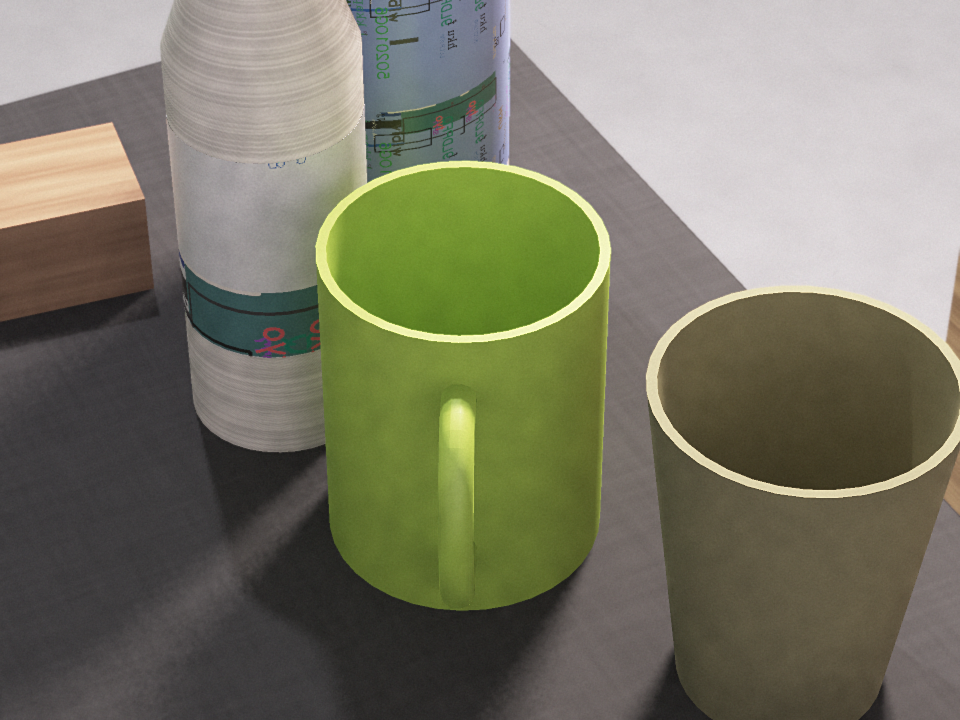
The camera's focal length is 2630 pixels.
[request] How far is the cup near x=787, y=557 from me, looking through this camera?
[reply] Roughly 69.4 cm from the viewpoint.
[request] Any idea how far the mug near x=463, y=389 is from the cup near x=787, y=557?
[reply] Best guess: 10.4 cm.
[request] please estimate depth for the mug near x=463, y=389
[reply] Somewhere near 73.3 cm.
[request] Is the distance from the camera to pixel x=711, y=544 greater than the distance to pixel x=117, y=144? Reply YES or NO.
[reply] NO.
